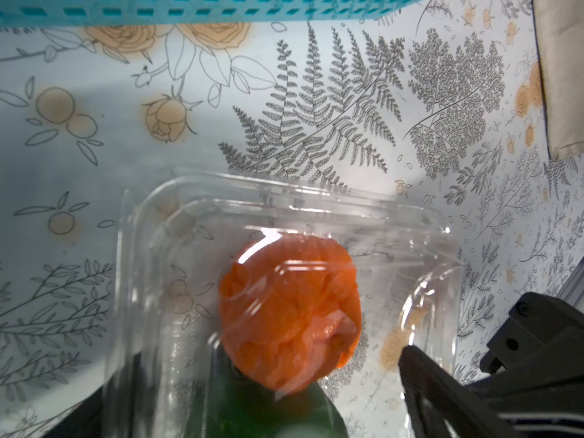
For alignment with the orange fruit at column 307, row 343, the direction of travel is right.
